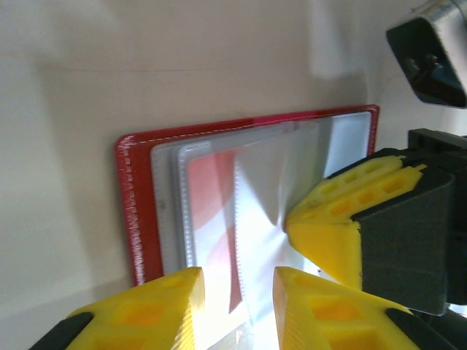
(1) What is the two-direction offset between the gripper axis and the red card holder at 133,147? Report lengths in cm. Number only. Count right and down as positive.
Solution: -3.5, -3.9
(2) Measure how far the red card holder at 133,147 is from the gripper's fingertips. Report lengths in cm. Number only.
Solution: 5.6
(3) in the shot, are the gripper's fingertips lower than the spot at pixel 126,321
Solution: no
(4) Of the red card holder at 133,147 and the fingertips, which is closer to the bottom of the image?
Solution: the fingertips
